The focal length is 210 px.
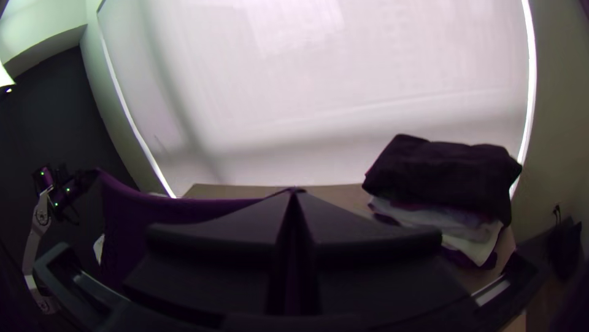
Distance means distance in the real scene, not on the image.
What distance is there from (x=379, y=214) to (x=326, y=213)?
471 millimetres

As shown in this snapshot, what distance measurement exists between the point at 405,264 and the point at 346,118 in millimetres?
624

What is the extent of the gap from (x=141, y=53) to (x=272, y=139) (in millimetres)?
764

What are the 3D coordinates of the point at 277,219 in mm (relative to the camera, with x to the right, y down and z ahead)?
(-5, 24, 61)

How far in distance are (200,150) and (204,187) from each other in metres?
0.177

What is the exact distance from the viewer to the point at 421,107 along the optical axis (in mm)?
544

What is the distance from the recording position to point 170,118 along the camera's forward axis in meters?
0.877

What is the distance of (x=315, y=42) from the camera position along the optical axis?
21.52 inches

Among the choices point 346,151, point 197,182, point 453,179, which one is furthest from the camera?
point 197,182

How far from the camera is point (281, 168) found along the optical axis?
2.680 ft

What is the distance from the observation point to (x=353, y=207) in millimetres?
548

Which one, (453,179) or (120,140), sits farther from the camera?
(120,140)

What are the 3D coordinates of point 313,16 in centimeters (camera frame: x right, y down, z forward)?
(5.2, -34.4, 50.9)

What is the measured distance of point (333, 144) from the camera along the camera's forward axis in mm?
697

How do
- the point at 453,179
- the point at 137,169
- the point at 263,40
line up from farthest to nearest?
the point at 137,169
the point at 263,40
the point at 453,179

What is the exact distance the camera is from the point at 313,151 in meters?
0.734

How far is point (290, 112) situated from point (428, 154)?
1.454 feet

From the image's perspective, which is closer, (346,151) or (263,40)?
(263,40)

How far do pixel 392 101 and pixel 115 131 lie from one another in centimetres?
168.7

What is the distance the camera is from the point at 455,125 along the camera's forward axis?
20.71 inches

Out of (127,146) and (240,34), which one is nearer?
(240,34)

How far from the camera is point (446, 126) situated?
54.0cm

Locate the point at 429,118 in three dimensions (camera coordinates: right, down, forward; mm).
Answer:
(410, -69, 550)
